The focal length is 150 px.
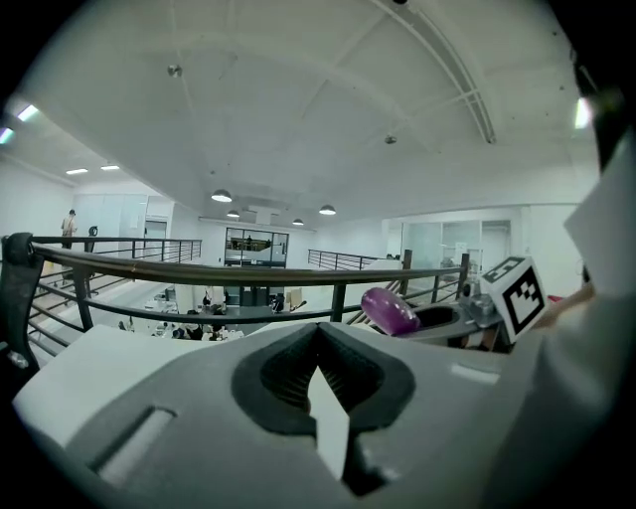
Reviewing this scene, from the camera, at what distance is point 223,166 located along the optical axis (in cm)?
388.4

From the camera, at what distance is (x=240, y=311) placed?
8.164m

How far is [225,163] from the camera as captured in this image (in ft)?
12.355

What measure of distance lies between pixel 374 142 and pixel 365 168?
1.137m

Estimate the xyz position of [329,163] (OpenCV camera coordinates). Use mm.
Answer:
(308, -2659, 4047)

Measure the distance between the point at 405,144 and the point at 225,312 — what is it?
35.318 ft

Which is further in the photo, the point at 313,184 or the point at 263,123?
the point at 313,184

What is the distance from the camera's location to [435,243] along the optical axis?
4652 millimetres

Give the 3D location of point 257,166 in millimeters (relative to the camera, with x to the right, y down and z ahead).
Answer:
(-1933, -2749, 4171)

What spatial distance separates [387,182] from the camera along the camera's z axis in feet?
13.943

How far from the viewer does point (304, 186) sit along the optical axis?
544.9 centimetres

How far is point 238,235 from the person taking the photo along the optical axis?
24.696 ft

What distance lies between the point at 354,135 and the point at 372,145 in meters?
0.540

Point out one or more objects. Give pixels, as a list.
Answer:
- eggplant (390, 310)

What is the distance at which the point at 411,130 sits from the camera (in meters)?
2.302

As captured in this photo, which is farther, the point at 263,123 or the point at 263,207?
the point at 263,207

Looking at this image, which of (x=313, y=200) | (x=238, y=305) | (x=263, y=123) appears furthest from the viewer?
(x=238, y=305)

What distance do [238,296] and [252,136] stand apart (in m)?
8.852
